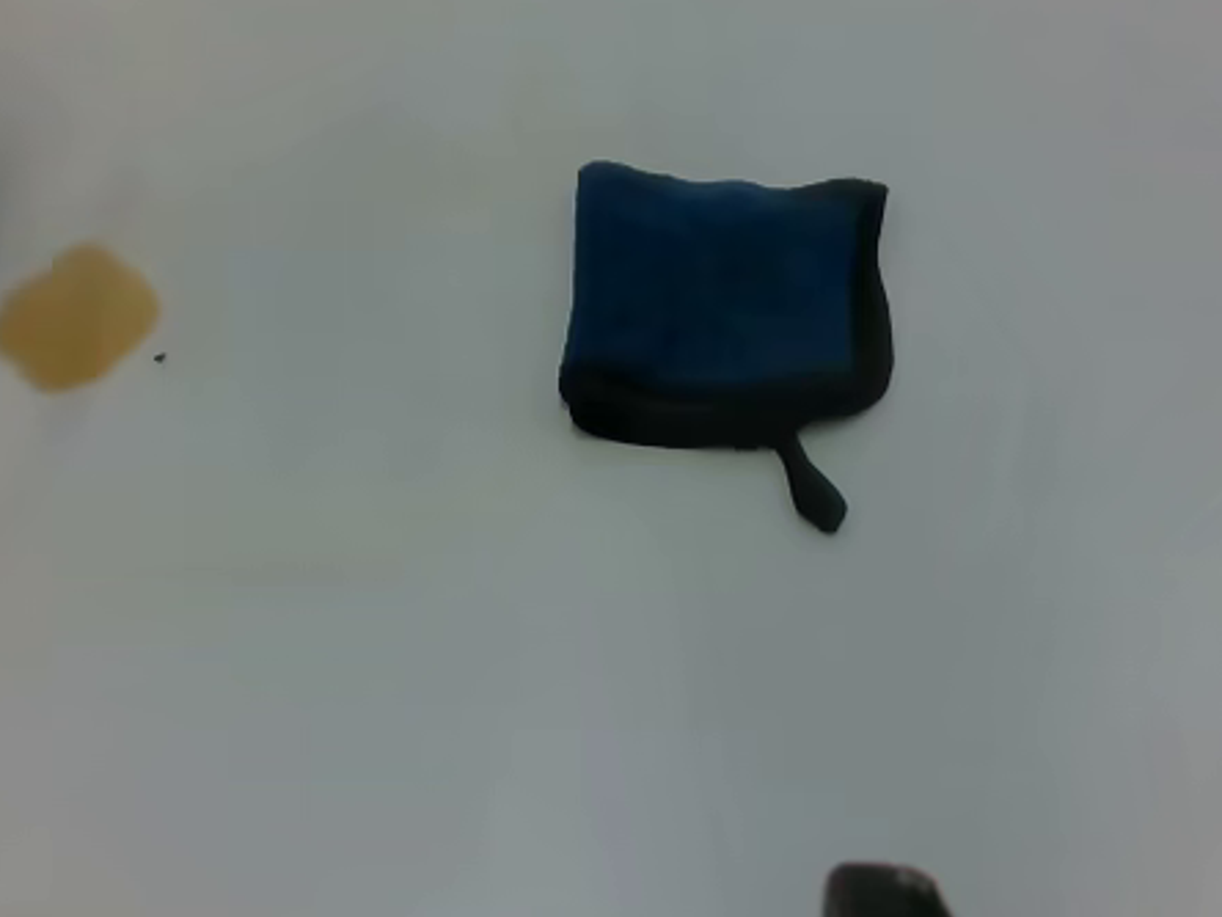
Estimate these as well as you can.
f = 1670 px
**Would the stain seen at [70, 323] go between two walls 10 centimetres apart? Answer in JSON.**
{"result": true}

